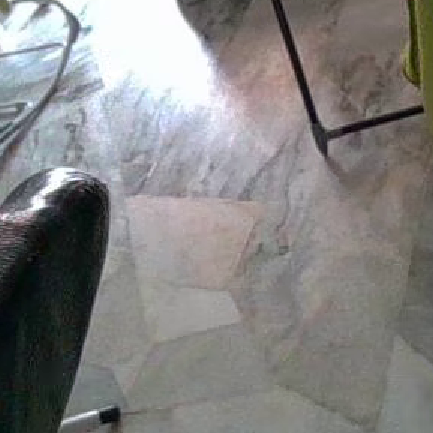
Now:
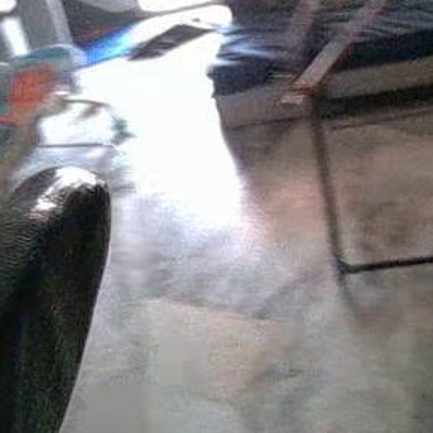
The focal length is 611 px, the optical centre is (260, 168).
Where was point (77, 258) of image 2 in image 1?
on the gripper
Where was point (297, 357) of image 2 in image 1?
[285, 233]
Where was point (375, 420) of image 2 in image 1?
[369, 283]
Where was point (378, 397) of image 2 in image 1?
[370, 261]
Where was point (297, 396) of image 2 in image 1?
[289, 272]
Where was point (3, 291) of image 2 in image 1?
on the gripper
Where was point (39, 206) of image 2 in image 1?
on the gripper
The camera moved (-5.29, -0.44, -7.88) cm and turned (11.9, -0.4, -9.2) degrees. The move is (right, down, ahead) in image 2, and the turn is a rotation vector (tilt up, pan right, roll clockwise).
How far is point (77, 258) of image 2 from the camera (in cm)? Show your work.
Same point in image 1: it moves with the camera, so can't triangulate
Depth by eye: about 8.4 cm
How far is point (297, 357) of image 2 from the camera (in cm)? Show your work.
Same point in image 1: (285, 233)
Lens distortion: small
Without the rotation = (285, 233) rotated by (-11.9, 0.4, 9.2) degrees = (269, 369)
Disparity in x = 269 - 297 = -28 px
Pixels from centre = 269 - 260 = 9 px
Depth = (focal length * move right - pixels from centre * move ahead) / disparity = (611 * (-5.29) - 9 * (-7.88)) / (-28) = (-3232.19 - (-70.92)) / (-28) = -3161.27 / (-28) = 112.9 cm
